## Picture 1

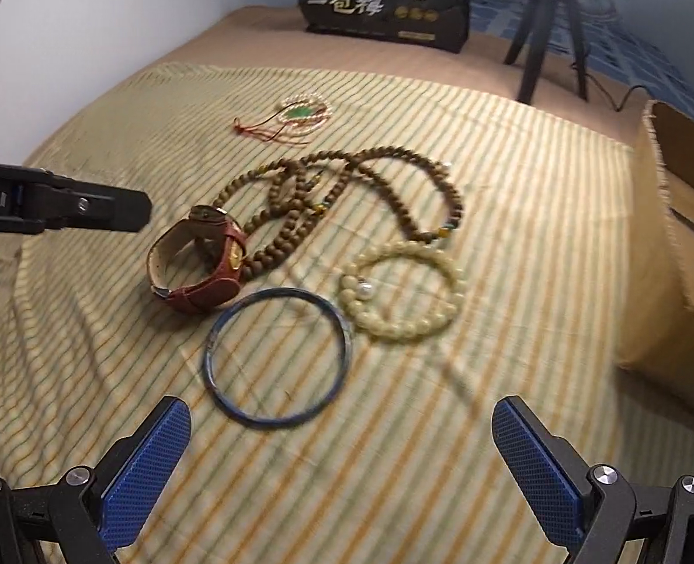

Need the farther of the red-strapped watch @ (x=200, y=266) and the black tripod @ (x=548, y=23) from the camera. The black tripod.
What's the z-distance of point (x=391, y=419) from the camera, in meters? About 0.143 metres.
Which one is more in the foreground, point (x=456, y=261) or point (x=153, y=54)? Point (x=456, y=261).
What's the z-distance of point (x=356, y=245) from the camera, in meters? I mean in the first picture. About 0.197 metres.
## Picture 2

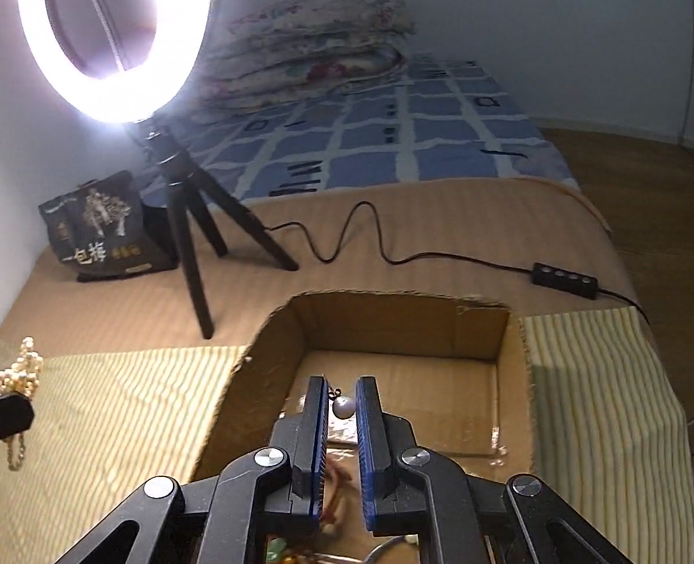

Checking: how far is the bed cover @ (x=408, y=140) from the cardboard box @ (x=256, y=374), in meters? About 0.526 metres.
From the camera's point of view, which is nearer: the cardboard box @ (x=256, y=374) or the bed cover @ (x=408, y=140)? The cardboard box.
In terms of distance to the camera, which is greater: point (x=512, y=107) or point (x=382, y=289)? Point (x=512, y=107).
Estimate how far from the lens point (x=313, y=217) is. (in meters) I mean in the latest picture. About 0.454 metres.
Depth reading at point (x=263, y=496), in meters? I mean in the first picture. About 0.126 metres.
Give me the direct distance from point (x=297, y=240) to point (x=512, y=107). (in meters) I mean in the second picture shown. About 0.628 metres.
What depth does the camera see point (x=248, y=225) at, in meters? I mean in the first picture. About 0.210 metres.
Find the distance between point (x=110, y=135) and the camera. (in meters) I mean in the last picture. About 0.757 metres.
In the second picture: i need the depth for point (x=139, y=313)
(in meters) About 0.390 metres.
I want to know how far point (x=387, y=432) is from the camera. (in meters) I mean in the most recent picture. About 0.089 metres.
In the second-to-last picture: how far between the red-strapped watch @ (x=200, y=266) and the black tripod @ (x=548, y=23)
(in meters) About 0.386 metres.
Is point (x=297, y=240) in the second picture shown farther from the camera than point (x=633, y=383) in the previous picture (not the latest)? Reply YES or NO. YES.
